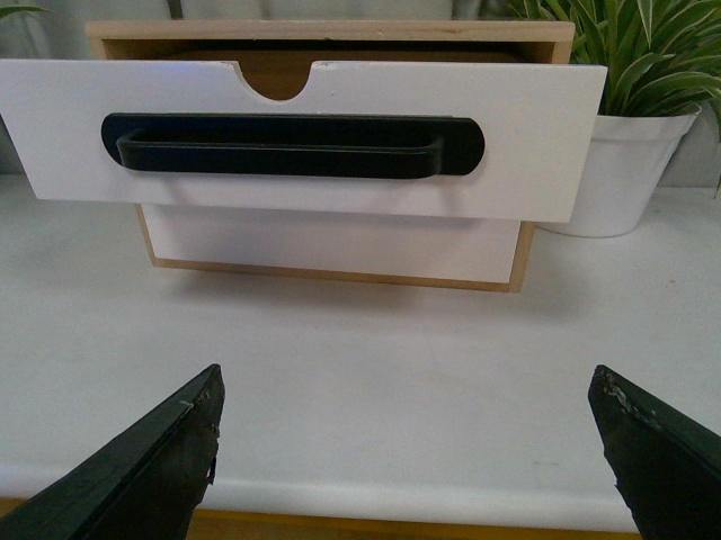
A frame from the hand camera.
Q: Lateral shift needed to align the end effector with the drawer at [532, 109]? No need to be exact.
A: right: 8 centimetres
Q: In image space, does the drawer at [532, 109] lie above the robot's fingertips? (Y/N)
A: Y
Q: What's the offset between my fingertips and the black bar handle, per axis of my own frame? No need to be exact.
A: left: 4 centimetres / up: 1 centimetre / forward: 15 centimetres
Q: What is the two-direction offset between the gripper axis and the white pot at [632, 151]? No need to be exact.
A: right: 25 centimetres / down: 4 centimetres
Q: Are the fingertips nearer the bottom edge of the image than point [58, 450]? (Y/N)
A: N
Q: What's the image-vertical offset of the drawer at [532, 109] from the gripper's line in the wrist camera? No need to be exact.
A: up: 3 centimetres
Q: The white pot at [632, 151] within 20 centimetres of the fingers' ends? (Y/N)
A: N
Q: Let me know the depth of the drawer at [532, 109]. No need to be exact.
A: 22 centimetres
